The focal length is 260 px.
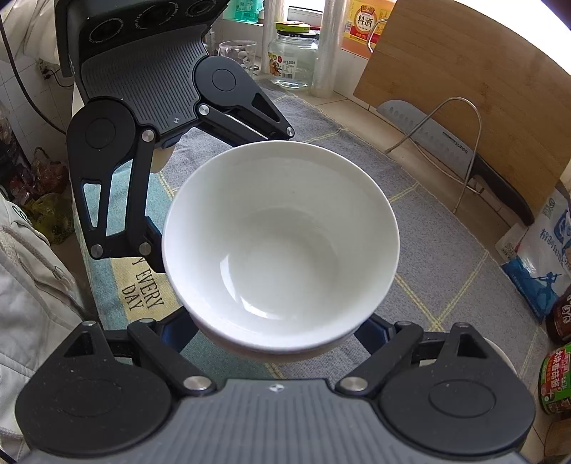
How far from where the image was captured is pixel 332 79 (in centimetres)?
45.1

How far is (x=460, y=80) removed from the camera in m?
0.252

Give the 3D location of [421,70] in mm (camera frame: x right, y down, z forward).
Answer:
(217, -260, 289)

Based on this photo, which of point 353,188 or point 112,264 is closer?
point 353,188

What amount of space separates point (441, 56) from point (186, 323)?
0.442 meters

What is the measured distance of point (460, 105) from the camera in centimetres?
26.7

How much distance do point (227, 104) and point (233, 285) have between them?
0.109m

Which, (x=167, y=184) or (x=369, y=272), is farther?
(x=167, y=184)

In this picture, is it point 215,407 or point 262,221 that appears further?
point 262,221

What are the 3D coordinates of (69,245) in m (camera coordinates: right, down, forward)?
(-1.190, 0.003, 1.195)

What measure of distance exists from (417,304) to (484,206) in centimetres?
26.2

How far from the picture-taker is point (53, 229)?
114.6 centimetres

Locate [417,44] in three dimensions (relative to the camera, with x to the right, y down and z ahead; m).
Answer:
(0.214, -0.303, 0.272)

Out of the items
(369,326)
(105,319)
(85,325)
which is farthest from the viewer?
(105,319)

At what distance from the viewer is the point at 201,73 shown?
132 mm

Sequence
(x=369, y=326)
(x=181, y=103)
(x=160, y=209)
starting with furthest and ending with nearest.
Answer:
1. (x=160, y=209)
2. (x=181, y=103)
3. (x=369, y=326)

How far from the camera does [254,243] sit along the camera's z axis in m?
0.140

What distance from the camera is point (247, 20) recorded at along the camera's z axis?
0.619m

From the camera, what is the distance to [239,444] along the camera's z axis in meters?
0.037

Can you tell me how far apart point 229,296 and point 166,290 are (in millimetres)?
133

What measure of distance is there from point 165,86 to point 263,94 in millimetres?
68

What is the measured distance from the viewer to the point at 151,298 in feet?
0.736

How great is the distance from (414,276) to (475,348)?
207 millimetres
